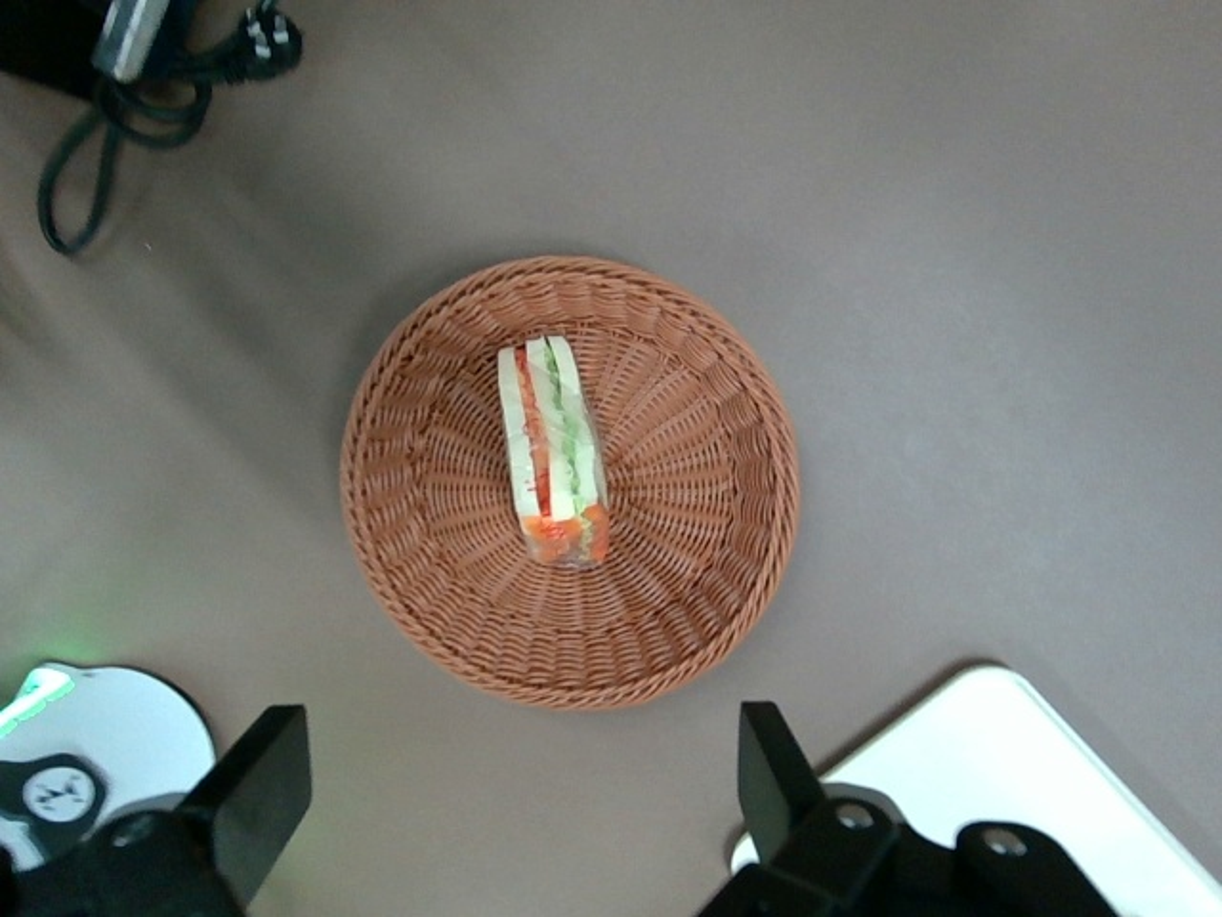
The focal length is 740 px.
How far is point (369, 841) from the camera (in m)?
0.601
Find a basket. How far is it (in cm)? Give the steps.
Position in the image: (684, 405)
Edge pixels: (342, 483), (797, 483)
Apparent span = 797 - 342 = 455 px
Real span ≈ 28.9 cm
Distance = focal length * real span / apparent span = 740 * 28.9 / 455 = 47.0 cm
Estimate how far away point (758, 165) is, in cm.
46.8
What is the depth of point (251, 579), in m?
0.563
